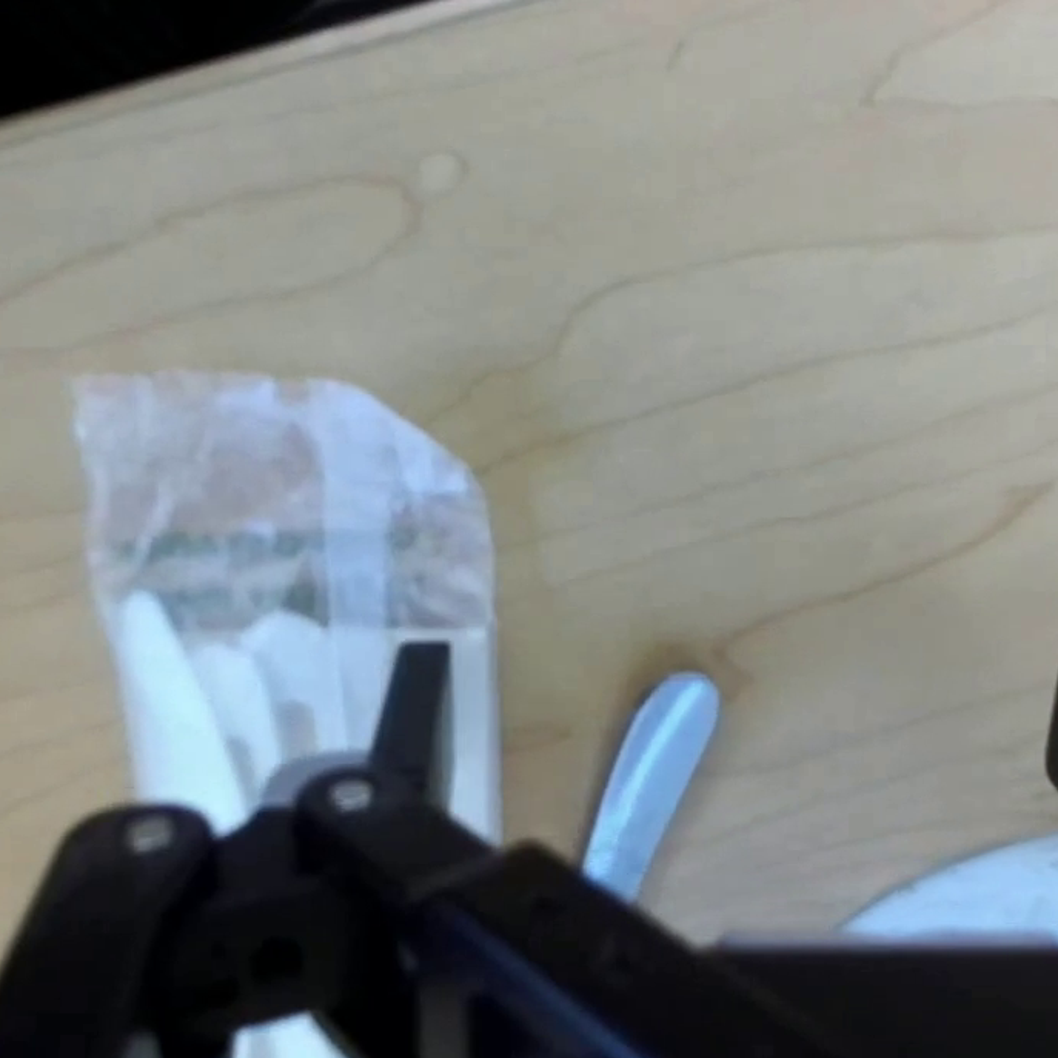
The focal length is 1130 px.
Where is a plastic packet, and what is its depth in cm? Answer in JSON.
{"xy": [236, 464], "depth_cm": 15.8}
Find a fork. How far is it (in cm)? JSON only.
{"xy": [650, 786], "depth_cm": 18.3}
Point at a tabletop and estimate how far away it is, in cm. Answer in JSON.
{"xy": [852, 402], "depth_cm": 16.8}
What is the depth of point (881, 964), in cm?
9.3
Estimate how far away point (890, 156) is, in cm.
15.7
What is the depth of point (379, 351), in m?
0.157
